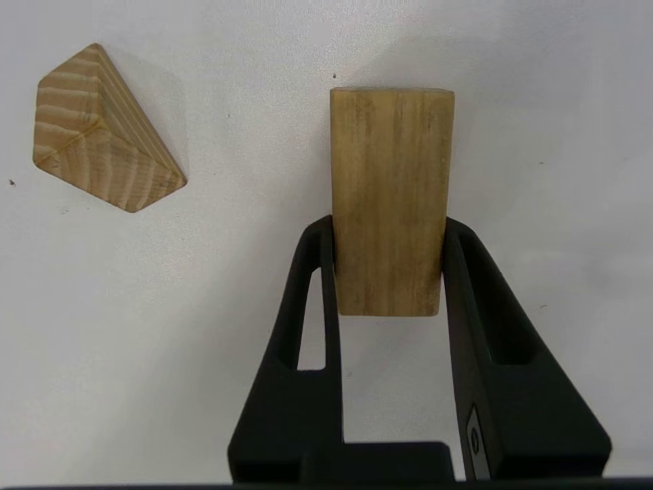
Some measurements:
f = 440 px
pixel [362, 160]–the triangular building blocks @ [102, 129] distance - 2.8 in
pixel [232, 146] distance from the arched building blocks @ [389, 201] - 2.3 in
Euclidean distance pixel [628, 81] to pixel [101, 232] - 6.9 in
